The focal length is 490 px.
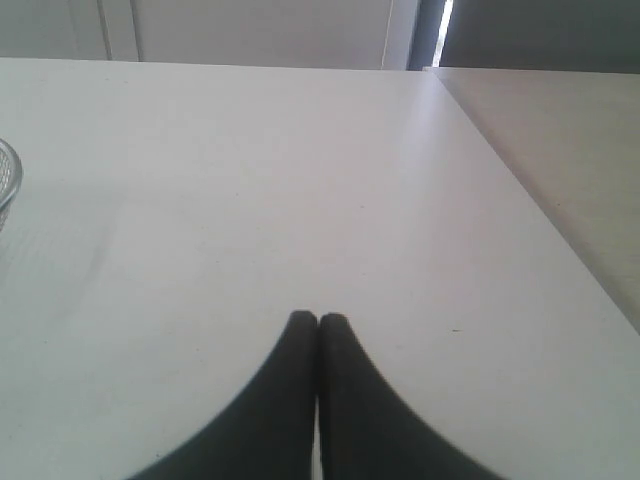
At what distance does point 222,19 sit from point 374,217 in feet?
1.84

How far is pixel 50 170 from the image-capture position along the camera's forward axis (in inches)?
18.12

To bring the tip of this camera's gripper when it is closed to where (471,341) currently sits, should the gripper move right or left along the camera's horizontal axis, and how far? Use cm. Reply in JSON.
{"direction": "right", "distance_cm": 9.9}

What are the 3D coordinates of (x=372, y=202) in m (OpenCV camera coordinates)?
(0.048, -0.014, 0.444)

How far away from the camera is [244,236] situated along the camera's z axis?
1.298ft

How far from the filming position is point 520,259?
38.9 cm

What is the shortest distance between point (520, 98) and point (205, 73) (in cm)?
43.6

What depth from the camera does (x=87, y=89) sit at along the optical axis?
0.61 m

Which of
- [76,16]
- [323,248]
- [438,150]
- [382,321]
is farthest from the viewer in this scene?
[76,16]

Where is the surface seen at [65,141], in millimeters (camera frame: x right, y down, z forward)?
(-257, -77, 505)

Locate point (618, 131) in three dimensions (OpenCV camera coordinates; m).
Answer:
(0.370, -0.107, 0.615)

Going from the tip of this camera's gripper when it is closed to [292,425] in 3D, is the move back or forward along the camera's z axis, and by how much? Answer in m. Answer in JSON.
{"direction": "back", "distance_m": 0.050}

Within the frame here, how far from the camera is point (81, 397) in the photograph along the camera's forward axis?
0.900ft

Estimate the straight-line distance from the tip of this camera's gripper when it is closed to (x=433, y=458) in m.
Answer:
0.06

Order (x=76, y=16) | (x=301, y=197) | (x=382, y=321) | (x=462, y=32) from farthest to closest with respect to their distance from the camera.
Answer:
(x=462, y=32) > (x=76, y=16) > (x=301, y=197) > (x=382, y=321)

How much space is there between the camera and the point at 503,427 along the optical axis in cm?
27.1

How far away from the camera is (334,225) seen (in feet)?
1.36

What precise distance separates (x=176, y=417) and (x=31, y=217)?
0.23 metres

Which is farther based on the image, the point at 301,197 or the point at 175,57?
the point at 175,57

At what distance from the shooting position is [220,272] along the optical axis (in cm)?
36.0

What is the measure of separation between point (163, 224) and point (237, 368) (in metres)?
0.16

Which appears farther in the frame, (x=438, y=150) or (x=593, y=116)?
(x=593, y=116)

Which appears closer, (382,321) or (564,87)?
(382,321)

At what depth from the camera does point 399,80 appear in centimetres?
69.5

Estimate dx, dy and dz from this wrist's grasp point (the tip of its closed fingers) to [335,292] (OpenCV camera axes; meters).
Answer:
(0.012, 0.021, 0.229)

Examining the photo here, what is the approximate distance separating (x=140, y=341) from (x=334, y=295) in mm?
130

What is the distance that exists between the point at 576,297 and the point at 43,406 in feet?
1.14
